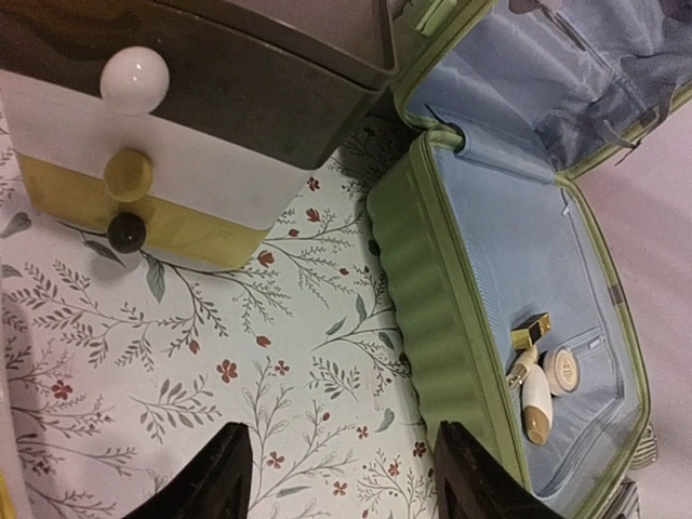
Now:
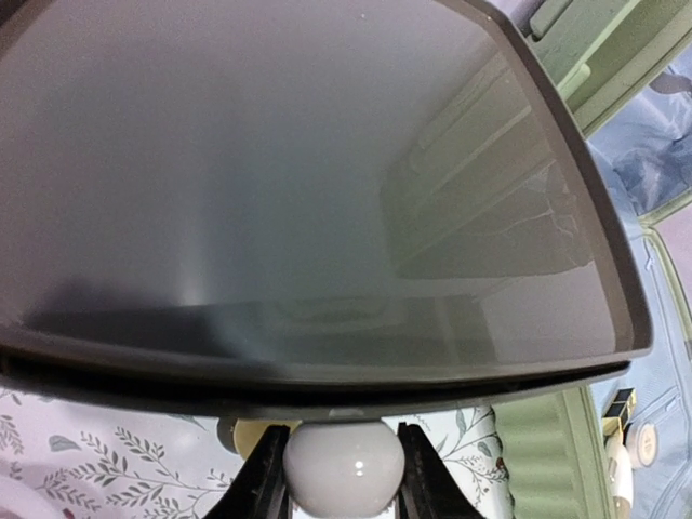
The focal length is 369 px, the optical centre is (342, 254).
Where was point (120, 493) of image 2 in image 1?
[45, 316]
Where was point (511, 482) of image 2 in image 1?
[413, 373]
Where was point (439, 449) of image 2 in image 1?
[336, 328]
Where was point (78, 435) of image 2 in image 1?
[23, 264]
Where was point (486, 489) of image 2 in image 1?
[388, 379]
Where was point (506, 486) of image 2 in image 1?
[410, 381]
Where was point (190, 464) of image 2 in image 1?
[109, 296]
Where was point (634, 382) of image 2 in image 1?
[548, 309]
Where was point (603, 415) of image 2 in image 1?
[513, 328]
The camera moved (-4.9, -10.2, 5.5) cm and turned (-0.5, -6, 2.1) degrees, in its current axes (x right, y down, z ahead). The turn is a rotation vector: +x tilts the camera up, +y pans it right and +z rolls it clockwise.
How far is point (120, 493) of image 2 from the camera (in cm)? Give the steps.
Same point in image 1: (45, 316)
Lens distortion: too large to triangulate
Estimated depth ≈ 17.0 cm
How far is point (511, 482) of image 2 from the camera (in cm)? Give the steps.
Same point in image 1: (413, 373)
Lens distortion: too large to triangulate
Estimated depth ≈ 26.6 cm
